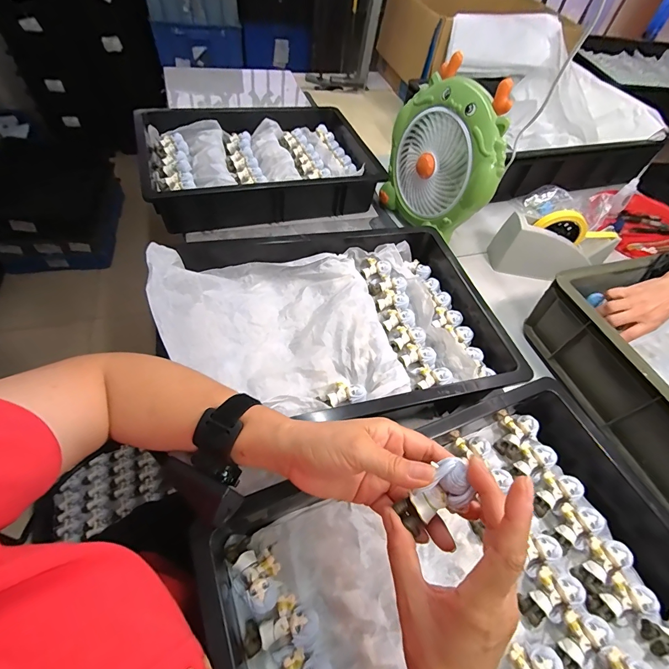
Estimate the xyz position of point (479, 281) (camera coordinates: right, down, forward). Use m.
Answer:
(0.277, -0.102, 0.661)

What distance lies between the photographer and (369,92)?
3.819 ft

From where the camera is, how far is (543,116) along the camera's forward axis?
92.2cm

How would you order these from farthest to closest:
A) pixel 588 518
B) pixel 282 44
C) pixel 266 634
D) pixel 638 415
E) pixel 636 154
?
pixel 282 44
pixel 636 154
pixel 638 415
pixel 588 518
pixel 266 634

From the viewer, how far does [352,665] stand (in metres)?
0.301

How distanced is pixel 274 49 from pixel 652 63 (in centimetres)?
206.1

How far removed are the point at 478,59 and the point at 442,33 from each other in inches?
4.72

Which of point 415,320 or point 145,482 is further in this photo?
point 145,482

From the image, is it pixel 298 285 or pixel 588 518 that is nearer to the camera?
pixel 588 518

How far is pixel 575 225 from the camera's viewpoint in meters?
0.627

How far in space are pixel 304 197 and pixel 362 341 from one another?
341 millimetres

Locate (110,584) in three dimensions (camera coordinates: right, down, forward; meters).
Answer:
(-0.136, 0.152, 0.210)

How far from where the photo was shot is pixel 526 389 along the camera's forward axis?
0.419 m

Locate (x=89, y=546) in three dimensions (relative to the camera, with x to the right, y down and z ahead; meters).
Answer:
(-0.154, 0.133, 0.217)

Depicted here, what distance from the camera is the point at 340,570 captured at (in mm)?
334

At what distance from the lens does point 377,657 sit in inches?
12.02

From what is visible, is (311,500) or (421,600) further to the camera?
(311,500)

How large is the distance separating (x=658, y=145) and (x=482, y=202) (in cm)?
64.6

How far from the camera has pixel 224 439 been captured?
0.275m

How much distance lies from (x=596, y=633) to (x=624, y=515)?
0.472 ft

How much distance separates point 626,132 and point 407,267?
0.800 meters

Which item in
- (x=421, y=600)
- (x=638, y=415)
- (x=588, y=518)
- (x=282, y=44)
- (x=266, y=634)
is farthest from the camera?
(x=282, y=44)

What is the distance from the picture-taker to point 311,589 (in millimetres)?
329
